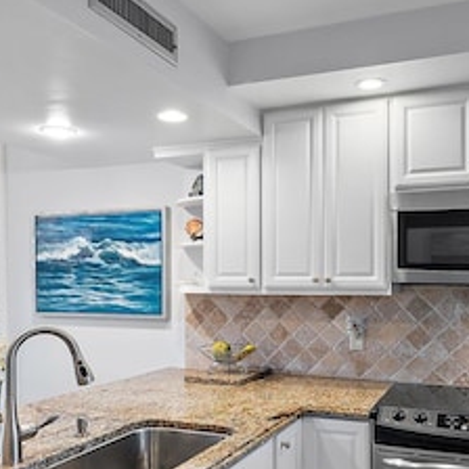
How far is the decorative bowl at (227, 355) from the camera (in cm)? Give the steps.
Edge pixels: (205, 349), (253, 354)
Real span ≈ 26.3 cm
Span in the image = √((253 - 205)² + (354 - 349)²) = 48 px
Focal length ≈ 580 px
Depth = focal length · real span / span in the image = 580 · 26.3 / 48 = 317.8 cm
